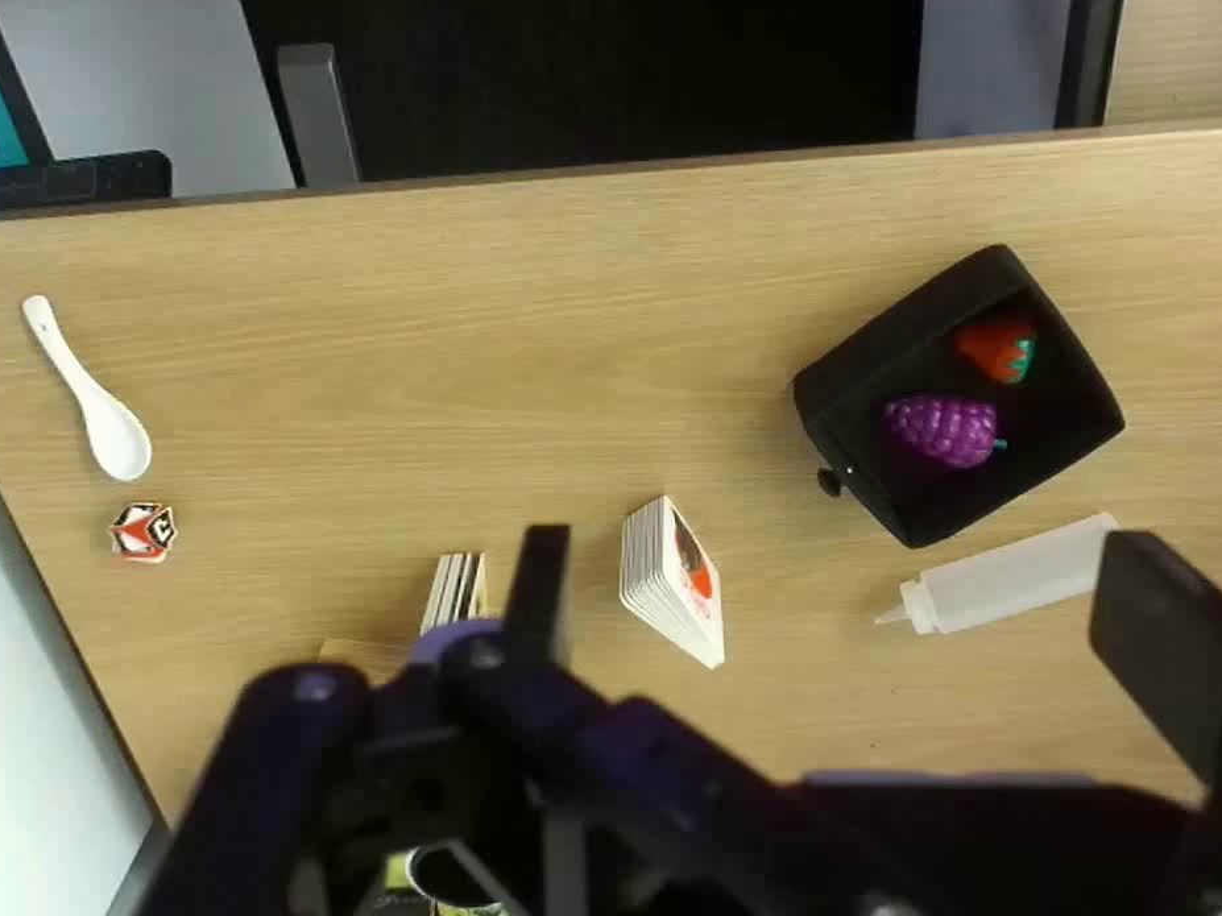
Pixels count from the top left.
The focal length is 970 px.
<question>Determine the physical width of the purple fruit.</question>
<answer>4.5 cm</answer>
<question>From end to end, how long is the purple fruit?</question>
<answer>7.2 cm</answer>
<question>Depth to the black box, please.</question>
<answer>60.8 cm</answer>
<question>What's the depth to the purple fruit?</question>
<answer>66.3 cm</answer>
